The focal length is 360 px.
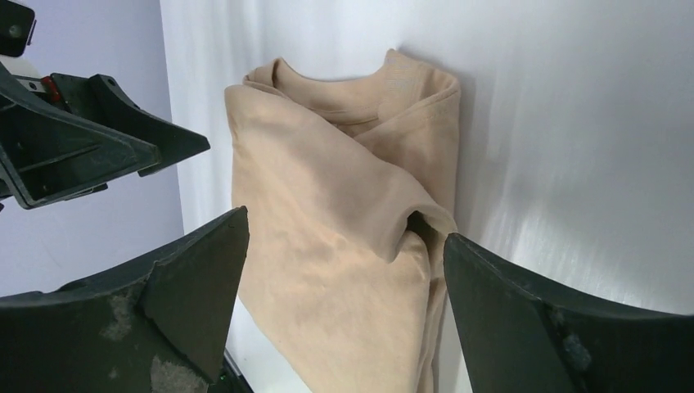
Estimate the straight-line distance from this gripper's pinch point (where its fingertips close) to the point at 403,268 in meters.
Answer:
0.04

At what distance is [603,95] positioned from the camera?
134mm

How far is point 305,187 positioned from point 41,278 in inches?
29.29

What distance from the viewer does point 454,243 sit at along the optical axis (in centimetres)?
13.2

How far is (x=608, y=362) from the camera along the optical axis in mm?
56

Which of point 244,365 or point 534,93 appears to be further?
point 244,365

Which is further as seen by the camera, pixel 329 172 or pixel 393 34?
pixel 393 34

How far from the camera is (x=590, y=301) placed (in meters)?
0.07

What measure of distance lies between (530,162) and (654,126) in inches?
1.76

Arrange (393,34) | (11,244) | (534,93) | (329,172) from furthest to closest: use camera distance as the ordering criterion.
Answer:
(11,244) → (393,34) → (329,172) → (534,93)

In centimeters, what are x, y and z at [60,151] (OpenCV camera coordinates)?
(-19.2, -3.1, 23.3)

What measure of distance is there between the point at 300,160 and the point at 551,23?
0.14 m

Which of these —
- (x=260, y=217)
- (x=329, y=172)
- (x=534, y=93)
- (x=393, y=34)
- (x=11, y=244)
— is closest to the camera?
(x=534, y=93)

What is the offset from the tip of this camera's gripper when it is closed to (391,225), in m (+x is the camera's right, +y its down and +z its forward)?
(0.021, -0.005, 0.001)

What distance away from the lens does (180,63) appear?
0.56 metres

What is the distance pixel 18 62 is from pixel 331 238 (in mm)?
285

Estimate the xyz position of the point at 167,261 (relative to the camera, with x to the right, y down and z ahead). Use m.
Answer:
(-0.048, 0.017, 0.093)

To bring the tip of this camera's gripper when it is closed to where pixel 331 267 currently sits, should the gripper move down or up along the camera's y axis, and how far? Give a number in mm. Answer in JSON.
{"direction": "down", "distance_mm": 30}

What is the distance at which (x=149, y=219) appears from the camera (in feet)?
2.46

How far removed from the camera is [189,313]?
0.321 ft

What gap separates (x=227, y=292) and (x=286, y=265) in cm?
16.4

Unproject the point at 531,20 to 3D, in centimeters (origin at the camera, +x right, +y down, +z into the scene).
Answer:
(7.8, -7.6, 15.0)

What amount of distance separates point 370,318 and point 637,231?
13.2cm

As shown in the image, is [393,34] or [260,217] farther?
[260,217]

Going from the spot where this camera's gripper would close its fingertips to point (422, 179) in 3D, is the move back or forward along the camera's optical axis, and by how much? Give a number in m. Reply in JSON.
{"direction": "forward", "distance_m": 0.037}

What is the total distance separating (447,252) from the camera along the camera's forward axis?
14.1cm

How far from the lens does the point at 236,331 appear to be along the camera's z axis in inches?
21.49
